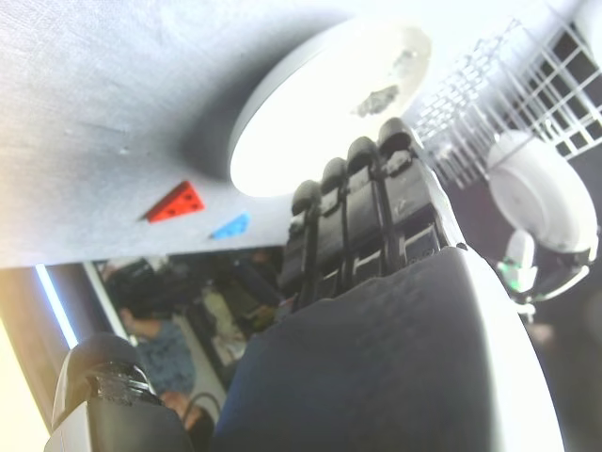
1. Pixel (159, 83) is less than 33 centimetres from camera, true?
Yes.
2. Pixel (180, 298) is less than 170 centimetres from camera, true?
Yes.
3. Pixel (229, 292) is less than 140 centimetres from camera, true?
No.
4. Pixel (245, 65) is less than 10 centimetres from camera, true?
No.
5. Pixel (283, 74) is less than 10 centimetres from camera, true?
No.
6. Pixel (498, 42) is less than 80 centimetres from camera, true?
Yes.
